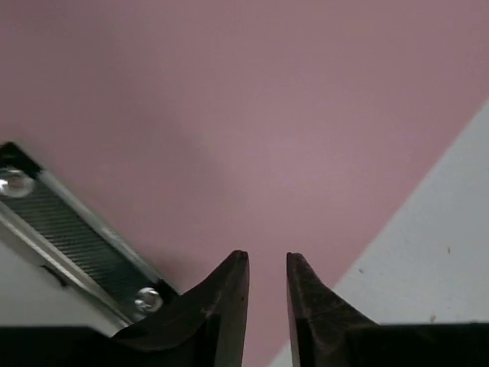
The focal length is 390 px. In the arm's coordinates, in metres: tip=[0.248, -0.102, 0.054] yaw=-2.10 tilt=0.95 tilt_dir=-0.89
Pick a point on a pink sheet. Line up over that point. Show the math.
Pink sheet: pixel (262, 114)
Where the gripper would land: (226, 247)
Error right in the picture ≈ 0.018 m
Error up in the picture ≈ 0.068 m
Picture right, in the arm's axes = (cos(yaw), sin(yaw)) = (cos(-2.10), sin(-2.10)) = (-0.505, -0.863)
Picture up, in the arm's axes = (-sin(yaw), cos(yaw)) = (0.863, -0.505)
Move = error right × picture right + error up × picture up = 0.018 × (-0.505, -0.863) + 0.068 × (0.863, -0.505) = (0.050, -0.050) m
New position = tip + move = (0.248, -0.102) + (0.050, -0.050) = (0.298, -0.152) m
Distance to move = √(0.050² + (-0.050)²) = 0.071 m
Lined up already (within 0.02 m)? 0.071 ≥ 0.02, so no
